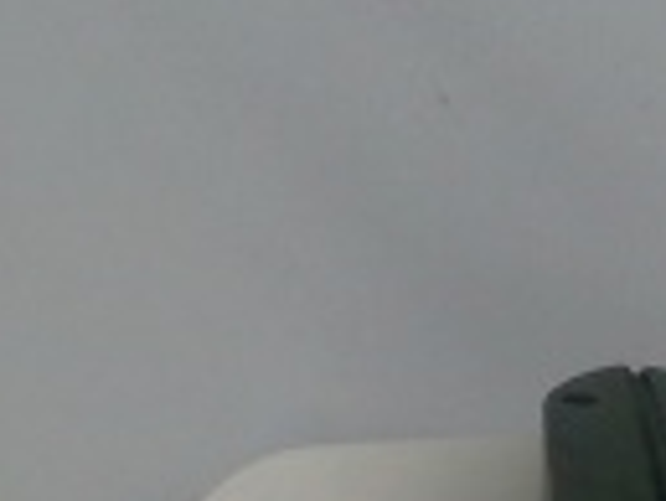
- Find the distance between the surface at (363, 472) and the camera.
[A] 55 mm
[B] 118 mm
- [B]
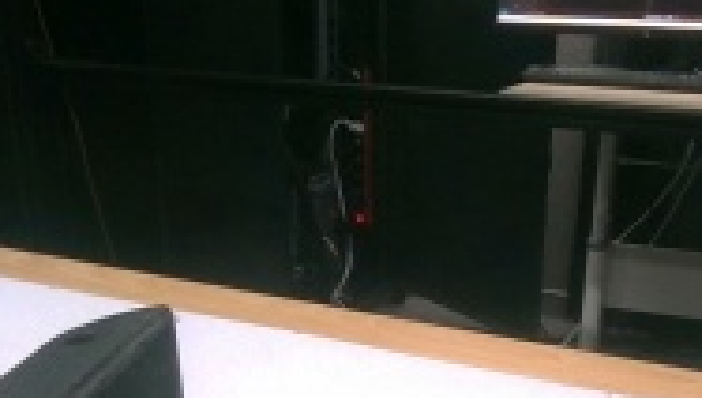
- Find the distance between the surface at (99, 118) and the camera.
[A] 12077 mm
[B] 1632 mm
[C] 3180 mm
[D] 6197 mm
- [B]
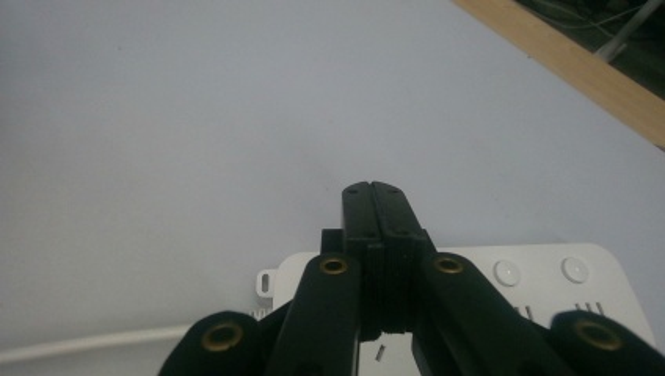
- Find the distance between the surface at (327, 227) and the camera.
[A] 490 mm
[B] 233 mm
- [B]
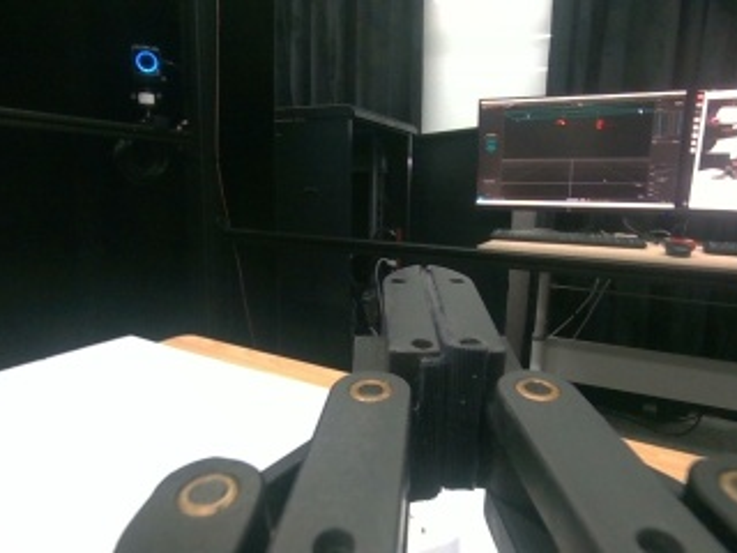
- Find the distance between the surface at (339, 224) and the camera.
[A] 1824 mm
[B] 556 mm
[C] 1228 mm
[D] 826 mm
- [A]
